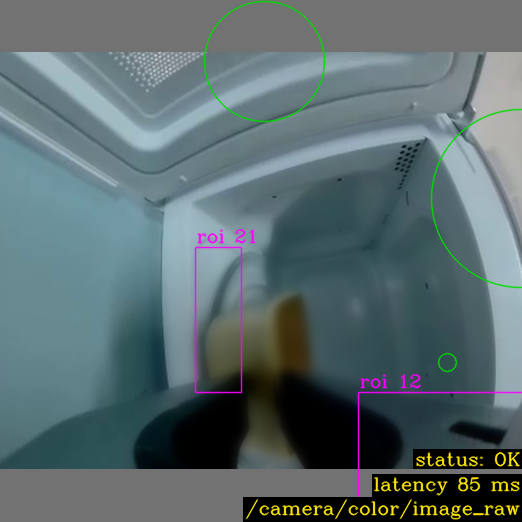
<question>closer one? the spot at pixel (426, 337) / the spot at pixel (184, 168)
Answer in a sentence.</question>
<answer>Comparing the spot at pixel (426, 337) with the spot at pixel (184, 168), the nearer to the camera is the spot at pixel (184, 168).</answer>
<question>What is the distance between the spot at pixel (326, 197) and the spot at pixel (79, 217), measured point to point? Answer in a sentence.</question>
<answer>Going straight from the spot at pixel (326, 197) to the spot at pixel (79, 217) covers 8.5 inches.</answer>
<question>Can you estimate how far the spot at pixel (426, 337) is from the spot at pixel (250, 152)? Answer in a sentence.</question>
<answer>Measured in 3D, the distance from the spot at pixel (250, 152) to the spot at pixel (426, 337) is 10.2 inches.</answer>
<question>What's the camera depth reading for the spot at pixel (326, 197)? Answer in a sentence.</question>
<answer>The camera sees the spot at pixel (326, 197) at a depth of 7.9 inches.</answer>
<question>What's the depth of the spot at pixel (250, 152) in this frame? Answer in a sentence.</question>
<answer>Seen from the camera, the spot at pixel (250, 152) lies at a depth of 4.6 inches.</answer>
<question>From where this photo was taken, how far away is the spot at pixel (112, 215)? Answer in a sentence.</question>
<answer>The photo places the spot at pixel (112, 215) at a depth of 5.1 inches.</answer>
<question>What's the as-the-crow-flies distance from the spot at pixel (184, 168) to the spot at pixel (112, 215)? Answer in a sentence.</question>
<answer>The segment joining the spot at pixel (184, 168) and the spot at pixel (112, 215) has a length of 2.7 inches.</answer>
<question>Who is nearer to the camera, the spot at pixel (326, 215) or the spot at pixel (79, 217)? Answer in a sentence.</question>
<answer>Checking the spot at pixel (326, 215) against the spot at pixel (79, 217), the one with less depth is the spot at pixel (79, 217).</answer>
